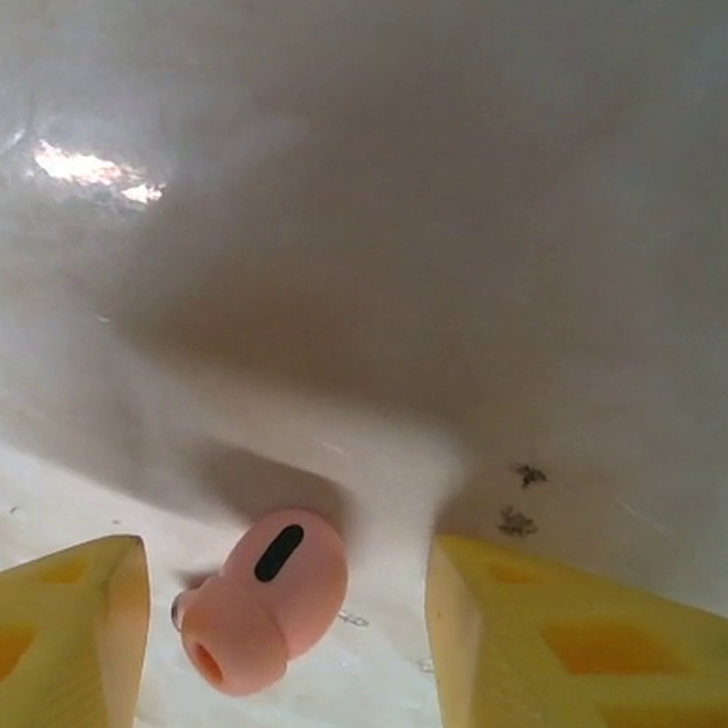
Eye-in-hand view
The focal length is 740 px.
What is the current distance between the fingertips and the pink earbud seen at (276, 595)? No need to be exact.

About 1 cm.

